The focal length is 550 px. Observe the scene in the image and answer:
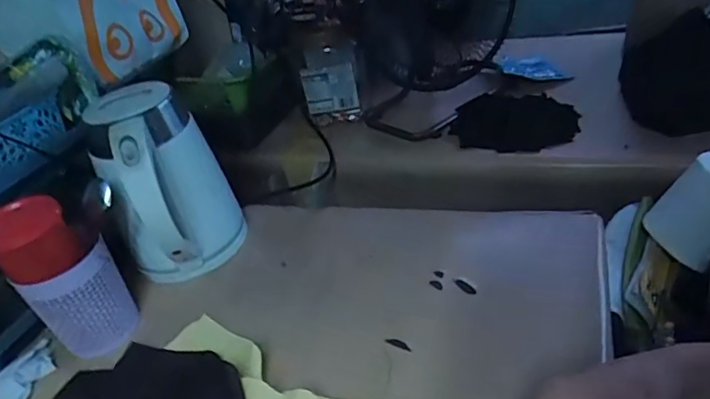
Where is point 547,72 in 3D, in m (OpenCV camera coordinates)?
(0.358, -0.235, 1.028)

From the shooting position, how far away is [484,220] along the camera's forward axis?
65.9 cm

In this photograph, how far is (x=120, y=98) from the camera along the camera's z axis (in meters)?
0.646

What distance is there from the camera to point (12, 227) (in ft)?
1.768

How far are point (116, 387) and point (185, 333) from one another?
0.097 meters

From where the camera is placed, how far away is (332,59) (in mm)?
946

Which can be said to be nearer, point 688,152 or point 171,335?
point 171,335

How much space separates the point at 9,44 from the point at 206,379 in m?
0.494

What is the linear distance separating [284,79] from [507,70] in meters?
0.408

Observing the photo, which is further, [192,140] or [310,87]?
[310,87]

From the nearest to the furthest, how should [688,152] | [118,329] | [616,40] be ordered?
[118,329]
[688,152]
[616,40]

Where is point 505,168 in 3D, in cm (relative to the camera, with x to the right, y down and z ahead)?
(22.3, -4.5, 81.8)

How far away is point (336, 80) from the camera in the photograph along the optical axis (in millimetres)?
965

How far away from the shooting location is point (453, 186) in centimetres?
83.2

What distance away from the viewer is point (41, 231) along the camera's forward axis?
0.533 meters

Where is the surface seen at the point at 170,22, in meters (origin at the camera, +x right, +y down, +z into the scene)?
(-0.281, -0.268, 0.841)

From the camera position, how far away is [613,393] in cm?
36.3

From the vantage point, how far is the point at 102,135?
61.8 cm

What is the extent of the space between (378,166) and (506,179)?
19.6 centimetres

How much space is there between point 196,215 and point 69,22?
0.945 ft

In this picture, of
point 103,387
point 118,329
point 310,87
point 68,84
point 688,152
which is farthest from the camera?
point 310,87

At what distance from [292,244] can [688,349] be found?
1.447ft
